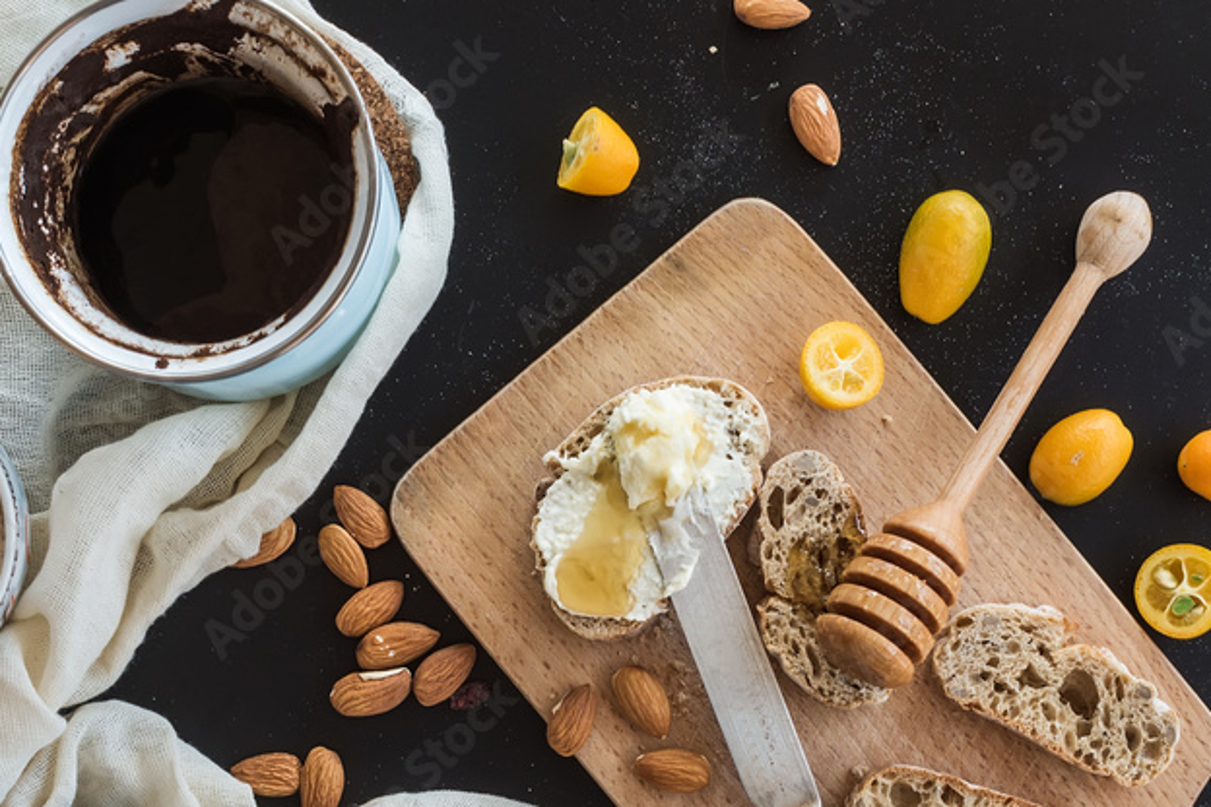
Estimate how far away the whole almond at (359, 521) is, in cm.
74.4
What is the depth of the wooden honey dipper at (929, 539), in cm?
71.2
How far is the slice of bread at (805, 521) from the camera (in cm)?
73.2
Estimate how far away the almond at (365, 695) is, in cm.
74.6
